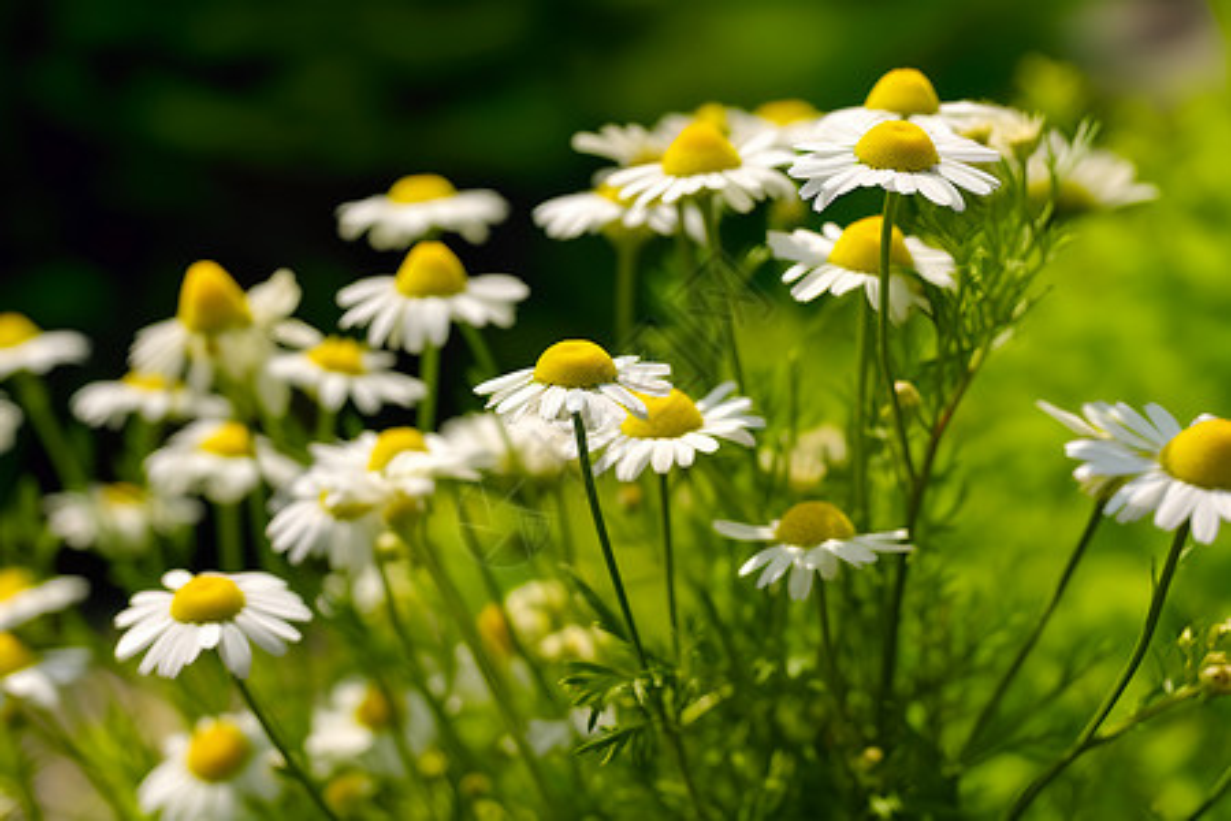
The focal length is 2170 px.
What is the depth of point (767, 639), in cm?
28.2
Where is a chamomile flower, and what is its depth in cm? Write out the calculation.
Position in the image: (893, 160)
Edge pixels: (797, 160), (997, 160)
Apparent size = 997 - 797 = 200 px
True size ≈ 2.2 cm
Distance from the camera = focal length × true size / apparent size = 2170 × 2.2 / 200 = 23.9 cm
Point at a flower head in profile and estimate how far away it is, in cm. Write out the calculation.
Position in the image: (811, 545)
Edge pixels: (715, 529), (909, 545)
Apparent size = √((909 - 715)² + (545 - 529)²) = 195 px
True size ≈ 2.3 cm
Distance from the camera = focal length × true size / apparent size = 2170 × 2.3 / 195 = 25.6 cm
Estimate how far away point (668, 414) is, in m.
0.25
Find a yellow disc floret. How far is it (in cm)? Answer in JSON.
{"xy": [898, 149], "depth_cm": 23.9}
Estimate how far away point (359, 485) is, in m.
0.27
